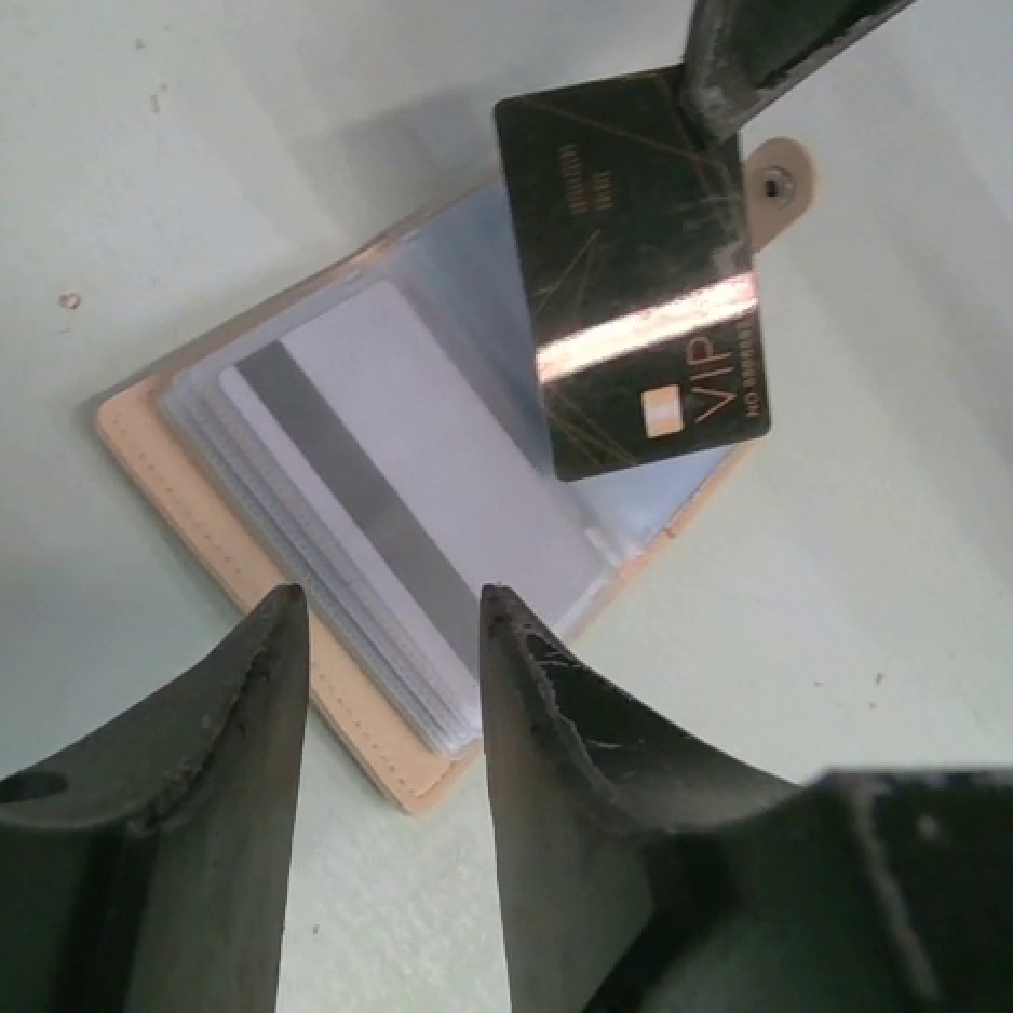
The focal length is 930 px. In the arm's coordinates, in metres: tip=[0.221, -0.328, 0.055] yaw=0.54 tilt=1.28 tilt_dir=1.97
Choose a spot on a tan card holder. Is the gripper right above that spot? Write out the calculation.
Tan card holder: pixel (413, 774)
Spot straight below the gripper: (291, 661)
Error right in the image ~ 0.025 m
Error up in the image ~ -0.022 m
Image right, in the arm's axes = (cos(yaw), sin(yaw)) = (cos(0.54), sin(0.54)) = (0.858, 0.514)
Image up, in the arm's axes = (-sin(yaw), cos(yaw)) = (-0.514, 0.858)
Move = error right * image right + error up * image up = 0.025 * (0.858, 0.514) + (-0.022) * (-0.514, 0.858) = (0.033, -0.006) m
New position = tip + move = (0.221, -0.328) + (0.033, -0.006) = (0.254, -0.334) m
Length of the move = sqrt(0.033**2 + (-0.006)**2) = 0.034 m
Lined up (within 0.02 m)? 0.034 >= 0.02, so no
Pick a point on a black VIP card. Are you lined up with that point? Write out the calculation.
Black VIP card: pixel (629, 201)
Spot straight below the gripper: (291, 661)
Error right in the image ~ 0.054 m
Error up in the image ~ 0.095 m
Image right, in the arm's axes = (cos(yaw), sin(yaw)) = (cos(0.54), sin(0.54)) = (0.858, 0.514)
Image up, in the arm's axes = (-sin(yaw), cos(yaw)) = (-0.514, 0.858)
Move = error right * image right + error up * image up = 0.054 * (0.858, 0.514) + 0.095 * (-0.514, 0.858) = (-0.002, 0.109) m
New position = tip + move = (0.221, -0.328) + (-0.002, 0.109) = (0.219, -0.219) m
Length of the move = sqrt((-0.002)**2 + 0.109**2) = 0.109 m
Lined up (within 0.02 m)? 0.109 >= 0.02, so no
